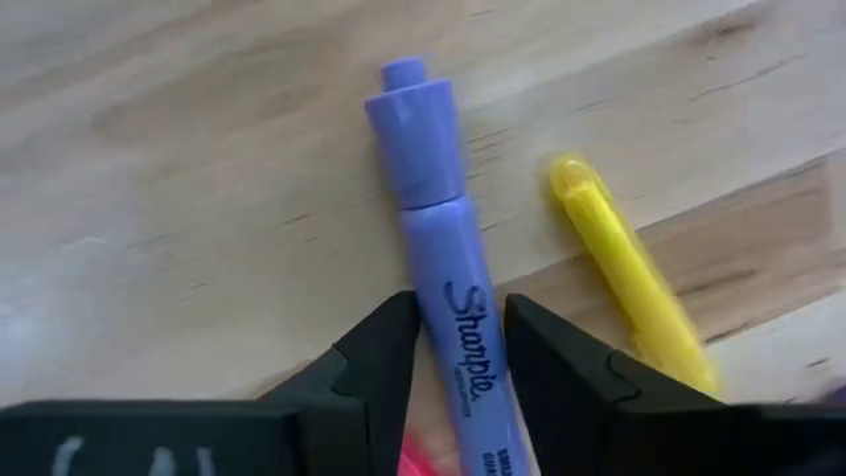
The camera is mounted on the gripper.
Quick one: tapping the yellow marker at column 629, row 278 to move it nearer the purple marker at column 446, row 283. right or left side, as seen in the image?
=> right
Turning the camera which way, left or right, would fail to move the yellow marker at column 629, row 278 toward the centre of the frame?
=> left
